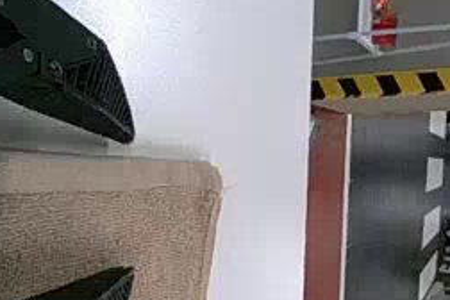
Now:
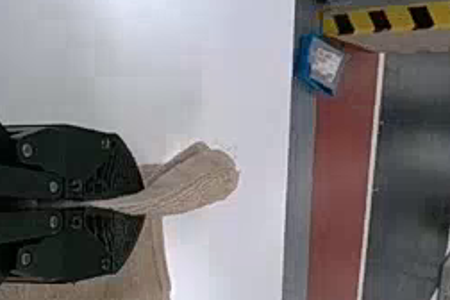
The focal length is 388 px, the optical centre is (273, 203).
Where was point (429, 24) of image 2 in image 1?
[396, 91]
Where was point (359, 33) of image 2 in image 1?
[330, 98]
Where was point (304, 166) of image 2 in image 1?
hidden
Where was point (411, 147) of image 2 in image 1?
[379, 201]
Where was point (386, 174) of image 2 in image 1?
[358, 229]
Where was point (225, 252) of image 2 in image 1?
out of view
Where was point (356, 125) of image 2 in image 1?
[328, 184]
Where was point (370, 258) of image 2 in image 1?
out of view
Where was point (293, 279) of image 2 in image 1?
out of view
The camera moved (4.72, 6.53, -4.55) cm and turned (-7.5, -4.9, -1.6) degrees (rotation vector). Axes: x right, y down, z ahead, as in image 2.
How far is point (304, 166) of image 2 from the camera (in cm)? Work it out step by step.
Match in image 1: hidden, so can't triangulate
Depth ≈ 218.8 cm
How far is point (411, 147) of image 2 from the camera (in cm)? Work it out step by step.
Match in image 1: (379, 201)
Lens distortion: small
With the camera's turn undone = (379, 201) rotated by (7.5, 4.9, 1.6) degrees = (418, 153)
Disparity in x = 418 - 411 = 7 px, too small to triangulate
Depth ≈ 374.8 cm
